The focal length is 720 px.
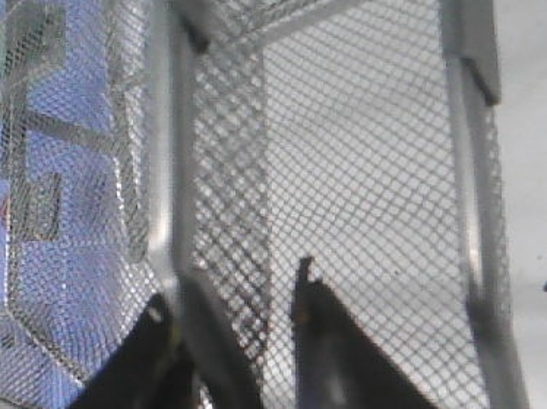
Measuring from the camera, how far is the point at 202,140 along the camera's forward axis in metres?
0.10

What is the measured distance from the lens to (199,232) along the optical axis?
3.68 inches

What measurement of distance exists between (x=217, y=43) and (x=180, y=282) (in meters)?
0.03

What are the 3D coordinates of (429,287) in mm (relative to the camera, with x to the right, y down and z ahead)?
(47, 25, 228)

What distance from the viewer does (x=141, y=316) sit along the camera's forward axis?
104mm

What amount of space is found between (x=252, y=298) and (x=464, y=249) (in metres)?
0.04

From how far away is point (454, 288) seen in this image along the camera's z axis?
0.722 ft

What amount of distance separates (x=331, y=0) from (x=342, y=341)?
0.19m

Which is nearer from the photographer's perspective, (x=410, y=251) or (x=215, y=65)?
(x=215, y=65)

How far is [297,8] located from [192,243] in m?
0.20

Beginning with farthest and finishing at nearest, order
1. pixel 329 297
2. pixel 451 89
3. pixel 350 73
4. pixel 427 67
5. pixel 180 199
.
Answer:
pixel 350 73
pixel 427 67
pixel 451 89
pixel 329 297
pixel 180 199

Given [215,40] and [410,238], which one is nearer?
[215,40]

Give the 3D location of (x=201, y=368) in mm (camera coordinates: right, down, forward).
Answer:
(-9, 21, 93)

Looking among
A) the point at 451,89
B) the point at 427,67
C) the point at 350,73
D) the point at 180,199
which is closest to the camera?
the point at 180,199

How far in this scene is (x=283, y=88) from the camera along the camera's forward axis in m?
0.28

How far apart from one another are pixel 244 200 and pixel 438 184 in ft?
0.43

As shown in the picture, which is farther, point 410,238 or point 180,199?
point 410,238

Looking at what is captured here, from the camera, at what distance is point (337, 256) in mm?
254

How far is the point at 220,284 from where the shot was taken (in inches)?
3.79

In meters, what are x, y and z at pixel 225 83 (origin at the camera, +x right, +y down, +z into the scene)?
(-0.007, -0.017, 0.099)

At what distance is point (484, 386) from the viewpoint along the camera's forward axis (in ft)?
0.43

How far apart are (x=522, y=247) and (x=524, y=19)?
0.06 metres

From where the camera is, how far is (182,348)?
9.9 centimetres
